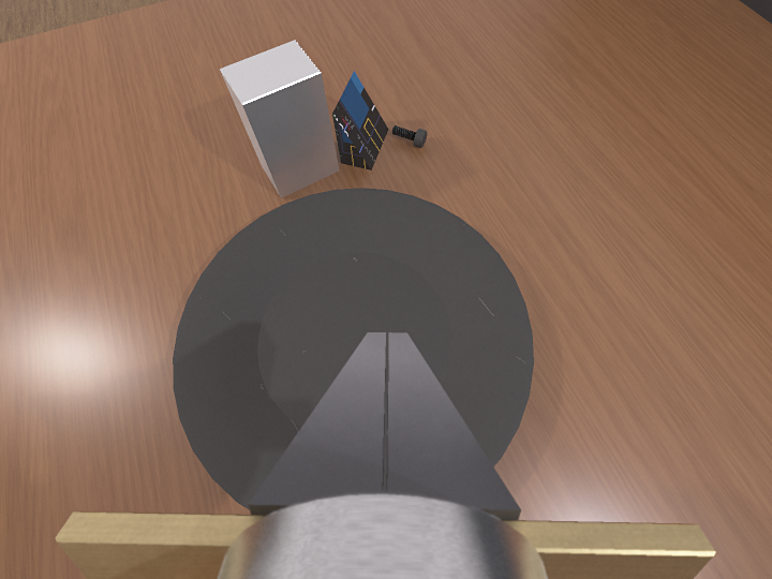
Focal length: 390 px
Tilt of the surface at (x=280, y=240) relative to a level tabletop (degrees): 16
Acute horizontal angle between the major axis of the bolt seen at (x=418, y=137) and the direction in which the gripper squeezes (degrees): 24
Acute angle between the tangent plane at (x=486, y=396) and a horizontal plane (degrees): 16
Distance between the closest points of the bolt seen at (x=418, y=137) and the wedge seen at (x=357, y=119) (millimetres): 8
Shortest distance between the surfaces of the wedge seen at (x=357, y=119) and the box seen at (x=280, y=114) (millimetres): 5
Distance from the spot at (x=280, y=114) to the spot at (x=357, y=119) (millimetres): 78
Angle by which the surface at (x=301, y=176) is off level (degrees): 90
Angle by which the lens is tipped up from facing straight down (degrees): 25
